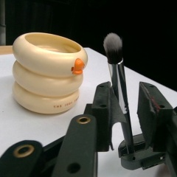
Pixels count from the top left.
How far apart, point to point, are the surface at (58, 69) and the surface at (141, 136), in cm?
12.6 cm.
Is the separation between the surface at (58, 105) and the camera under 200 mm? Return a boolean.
False
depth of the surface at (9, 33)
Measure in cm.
158.5 cm.
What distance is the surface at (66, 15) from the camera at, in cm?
119.6 cm.
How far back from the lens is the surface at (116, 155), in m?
0.214 m.
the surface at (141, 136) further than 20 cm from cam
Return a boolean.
False
